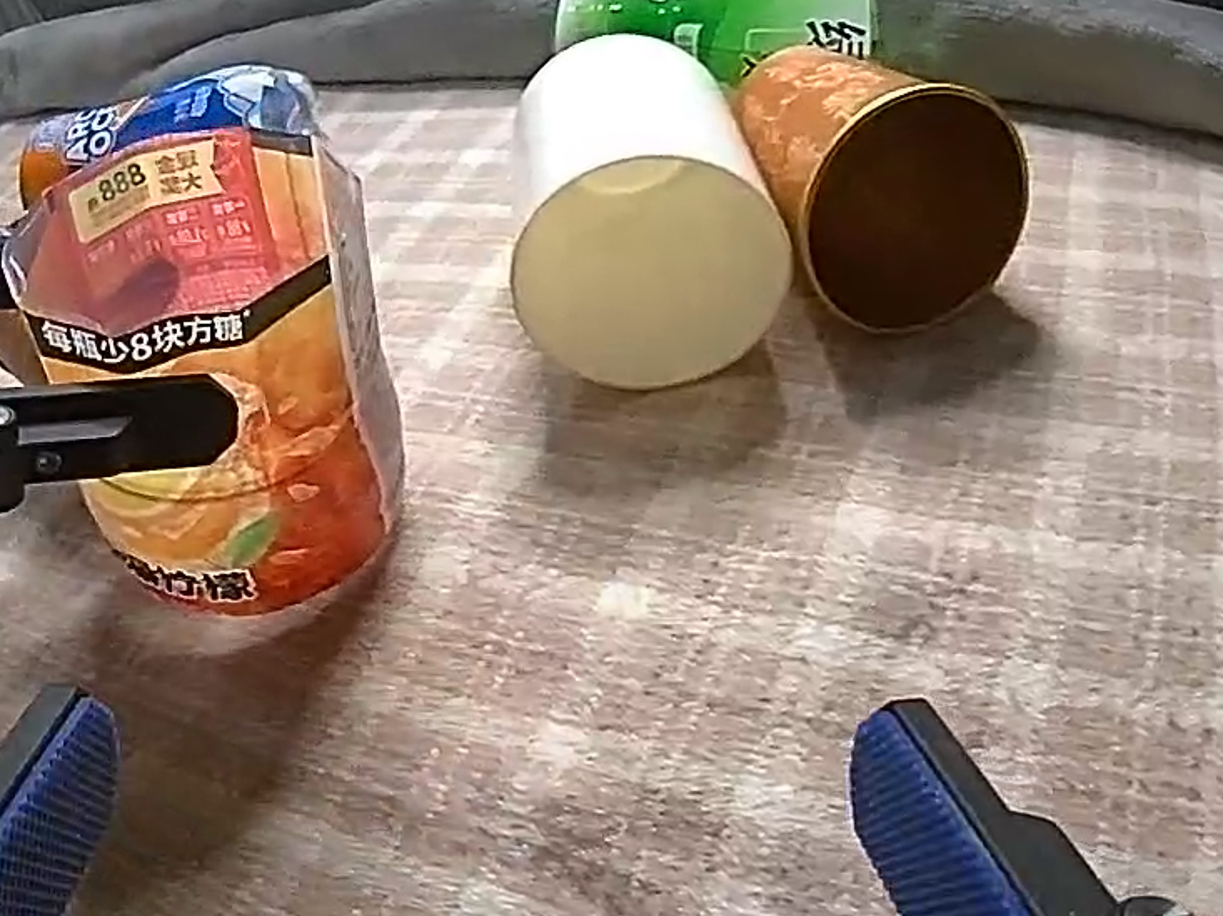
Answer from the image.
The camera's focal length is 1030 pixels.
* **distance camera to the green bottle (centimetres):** 33.5
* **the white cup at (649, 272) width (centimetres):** 6.6
